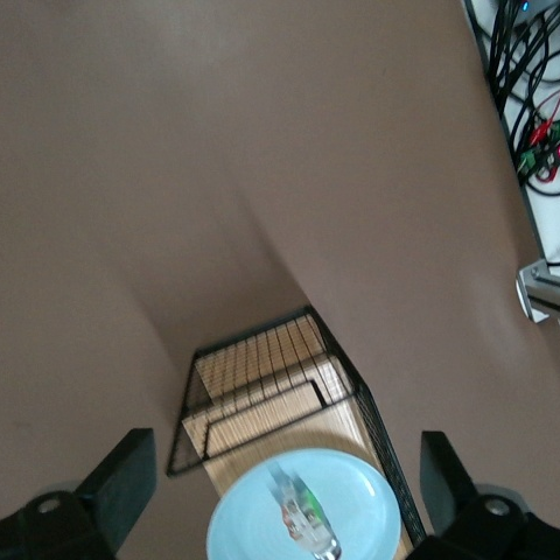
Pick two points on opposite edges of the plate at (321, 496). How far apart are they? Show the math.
True size: about 16.9 cm
Edge pixels: (218, 504), (397, 504)
Apparent size = 397 - 218 = 179 px
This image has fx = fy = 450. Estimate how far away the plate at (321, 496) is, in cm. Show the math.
Depth = focal length * true size / apparent size = 450 * 16.9 / 179 = 42.5 cm
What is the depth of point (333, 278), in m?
0.566
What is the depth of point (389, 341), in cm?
59.4
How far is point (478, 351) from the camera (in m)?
0.621
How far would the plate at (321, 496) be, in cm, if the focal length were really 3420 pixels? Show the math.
Depth = focal length * true size / apparent size = 3420 * 16.9 / 179 = 322.9 cm
